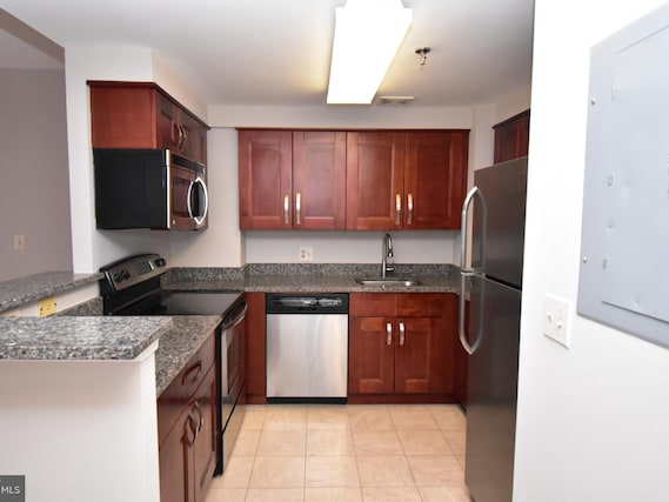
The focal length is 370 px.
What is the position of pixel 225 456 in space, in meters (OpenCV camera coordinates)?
(-0.64, 1.19, 2.11)

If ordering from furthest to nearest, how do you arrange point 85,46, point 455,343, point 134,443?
point 455,343, point 85,46, point 134,443

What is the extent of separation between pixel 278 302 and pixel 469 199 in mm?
1609

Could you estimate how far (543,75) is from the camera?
1109 millimetres

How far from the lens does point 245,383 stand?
2.75 metres

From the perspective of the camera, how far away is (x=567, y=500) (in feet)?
3.31

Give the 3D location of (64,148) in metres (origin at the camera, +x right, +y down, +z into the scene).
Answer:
(-1.91, -0.72, 2.53)

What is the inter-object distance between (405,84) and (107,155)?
6.06 ft

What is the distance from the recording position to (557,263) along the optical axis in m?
1.05

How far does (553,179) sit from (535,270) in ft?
0.92

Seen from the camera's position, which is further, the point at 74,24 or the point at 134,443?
the point at 74,24

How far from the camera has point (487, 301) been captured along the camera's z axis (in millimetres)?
1691

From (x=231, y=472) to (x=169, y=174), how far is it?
1.69 meters

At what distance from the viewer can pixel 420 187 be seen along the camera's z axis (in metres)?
3.04

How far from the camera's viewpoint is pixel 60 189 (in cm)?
254

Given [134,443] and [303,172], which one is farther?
[303,172]

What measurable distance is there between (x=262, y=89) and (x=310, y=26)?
3.17ft

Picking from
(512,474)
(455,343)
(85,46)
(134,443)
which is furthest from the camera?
(455,343)

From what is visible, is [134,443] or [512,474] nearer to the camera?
[134,443]

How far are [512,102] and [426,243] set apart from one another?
128 cm

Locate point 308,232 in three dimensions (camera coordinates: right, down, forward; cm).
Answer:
(-24, -17, 327)

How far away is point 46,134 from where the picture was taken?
2510mm

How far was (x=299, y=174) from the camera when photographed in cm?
296
